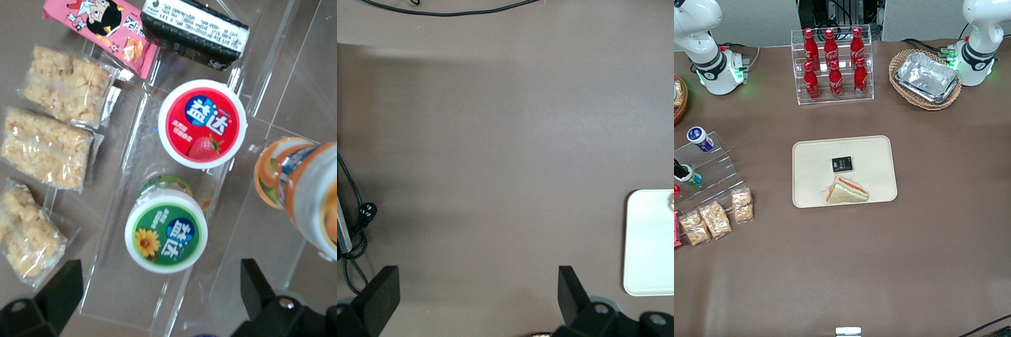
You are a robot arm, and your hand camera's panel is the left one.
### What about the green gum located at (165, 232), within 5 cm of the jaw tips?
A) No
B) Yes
B)

